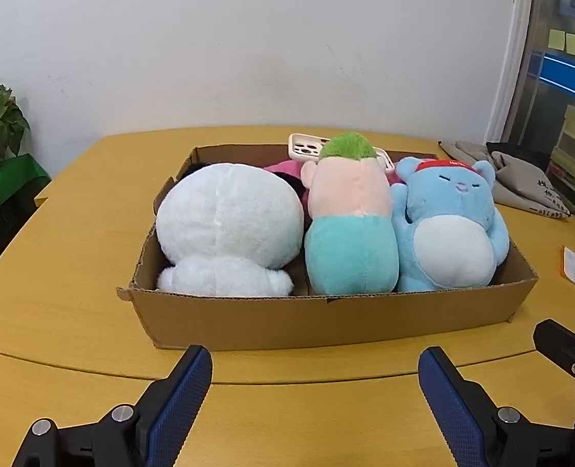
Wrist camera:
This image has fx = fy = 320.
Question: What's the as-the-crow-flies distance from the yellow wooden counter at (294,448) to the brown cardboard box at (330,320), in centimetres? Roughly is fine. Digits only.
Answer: 12

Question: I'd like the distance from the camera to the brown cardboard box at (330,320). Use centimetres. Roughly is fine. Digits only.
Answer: 27

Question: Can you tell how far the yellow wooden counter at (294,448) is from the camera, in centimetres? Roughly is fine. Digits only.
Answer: 22

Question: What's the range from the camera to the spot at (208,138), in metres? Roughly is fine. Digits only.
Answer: 0.80

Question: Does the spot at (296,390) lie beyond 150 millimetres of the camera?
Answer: Yep

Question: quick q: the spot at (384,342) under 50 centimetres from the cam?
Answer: Yep

